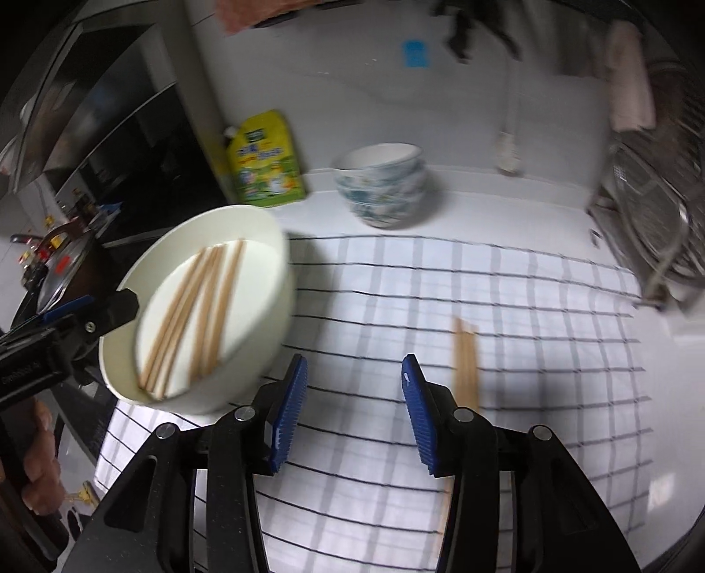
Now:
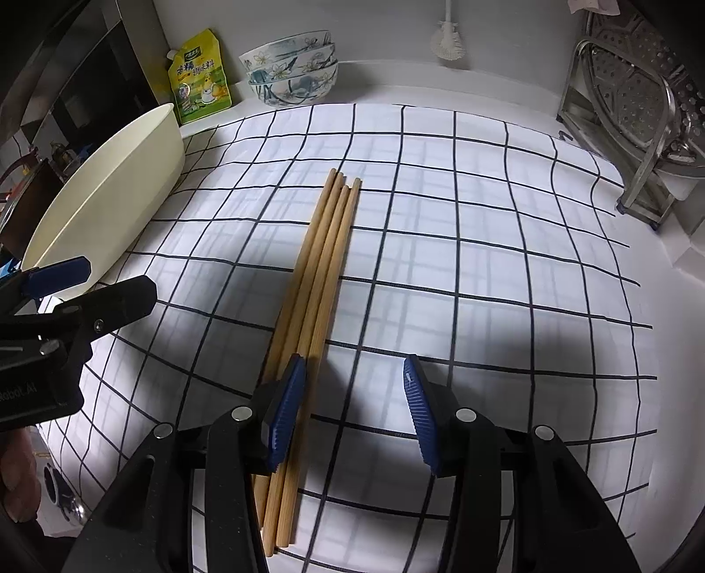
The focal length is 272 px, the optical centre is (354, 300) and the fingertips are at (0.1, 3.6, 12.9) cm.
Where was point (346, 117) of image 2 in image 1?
[448, 252]
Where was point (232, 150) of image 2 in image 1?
[344, 274]
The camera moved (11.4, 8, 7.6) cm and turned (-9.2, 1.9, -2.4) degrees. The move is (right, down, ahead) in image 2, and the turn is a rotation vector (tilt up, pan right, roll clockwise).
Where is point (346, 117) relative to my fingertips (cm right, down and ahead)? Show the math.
Match in image 1: (448, 252)
Lens distortion: too large to triangulate
Estimated depth ≈ 21.7 cm
Right of the camera ≈ -0.7 cm
Down from the camera ≈ -17.6 cm
Offset = (right, down, depth) - fingertips = (-0.7, -17.6, 21.7) - (0.1, 3.6, 12.9) = (-0.8, -21.2, 8.8) cm
Is that point where the fingertips would close? no
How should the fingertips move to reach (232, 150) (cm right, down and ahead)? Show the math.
Match in image 1: (344, 274)
Lens distortion: too large to triangulate
Estimated depth ≈ 24.1 cm
Right of the camera ≈ -13.3 cm
Down from the camera ≈ -16.4 cm
Offset = (right, down, depth) - fingertips = (-13.3, -16.4, 24.1) - (0.1, 3.6, 12.9) = (-13.4, -20.0, 11.2) cm
Is that point where the fingertips would close? no
